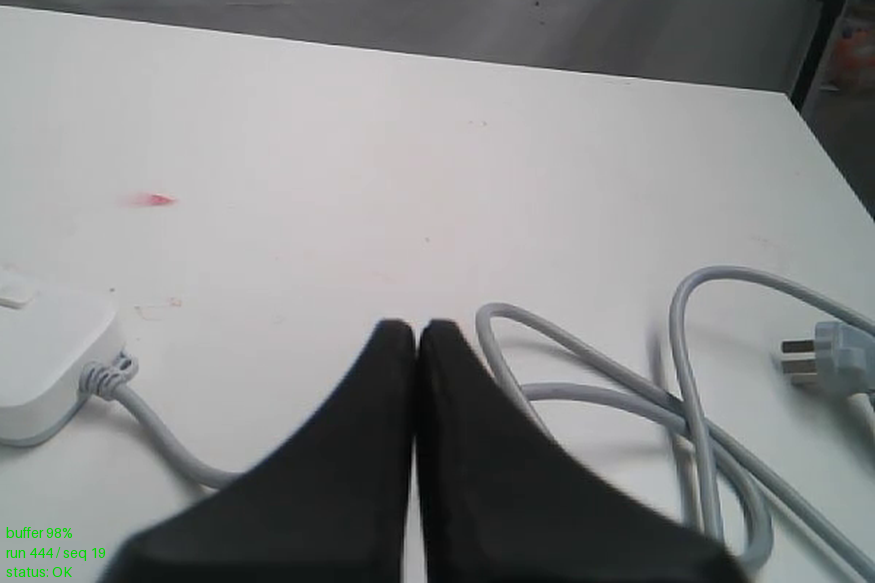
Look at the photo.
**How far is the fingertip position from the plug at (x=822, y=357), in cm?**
31.2 cm

